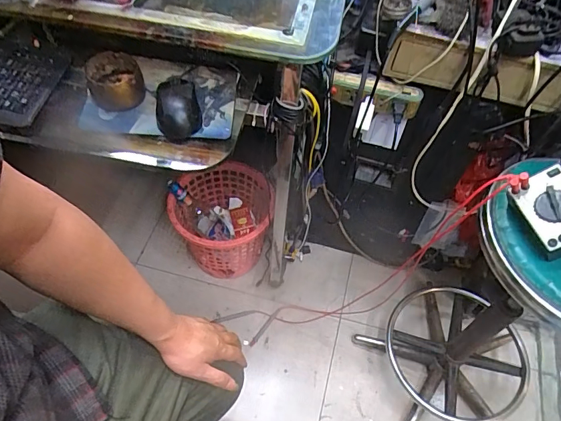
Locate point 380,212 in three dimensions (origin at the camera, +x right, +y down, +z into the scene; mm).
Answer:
(256, 6, 1090)

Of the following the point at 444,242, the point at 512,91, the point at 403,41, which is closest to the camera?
the point at 403,41

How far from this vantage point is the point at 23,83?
678mm

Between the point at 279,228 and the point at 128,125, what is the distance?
0.614m

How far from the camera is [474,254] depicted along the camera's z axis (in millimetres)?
1254

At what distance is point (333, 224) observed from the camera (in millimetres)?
1149

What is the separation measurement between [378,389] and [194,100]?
85.0 cm

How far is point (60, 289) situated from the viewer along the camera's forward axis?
1.569ft

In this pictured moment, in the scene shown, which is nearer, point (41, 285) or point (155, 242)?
point (41, 285)

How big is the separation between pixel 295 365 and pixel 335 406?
0.477 feet

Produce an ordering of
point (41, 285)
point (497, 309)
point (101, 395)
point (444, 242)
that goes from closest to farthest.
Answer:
point (41, 285), point (101, 395), point (497, 309), point (444, 242)

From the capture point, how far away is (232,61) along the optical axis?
0.686m

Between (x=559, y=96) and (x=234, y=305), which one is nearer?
(x=559, y=96)

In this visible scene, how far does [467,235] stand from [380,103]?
2.019ft

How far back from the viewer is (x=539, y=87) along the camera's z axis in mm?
698

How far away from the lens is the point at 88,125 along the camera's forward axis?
0.705 metres

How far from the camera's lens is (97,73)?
0.697m

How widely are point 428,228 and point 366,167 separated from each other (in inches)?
8.06

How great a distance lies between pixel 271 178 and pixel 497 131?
584mm

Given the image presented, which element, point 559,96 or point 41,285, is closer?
point 41,285

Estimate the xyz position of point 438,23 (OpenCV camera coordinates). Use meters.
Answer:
(0.253, -0.297, 0.699)

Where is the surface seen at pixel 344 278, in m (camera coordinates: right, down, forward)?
(0.193, 0.206, 1.269)

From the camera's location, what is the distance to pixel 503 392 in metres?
1.127
